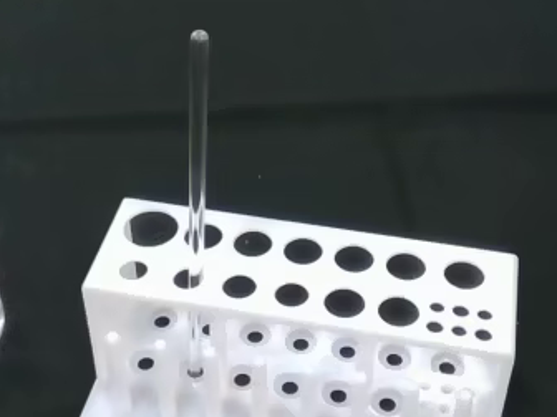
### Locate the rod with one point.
(198, 171)

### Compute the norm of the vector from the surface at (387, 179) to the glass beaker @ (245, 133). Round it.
I'd need a view that shows the glass beaker, and this one doesn't.

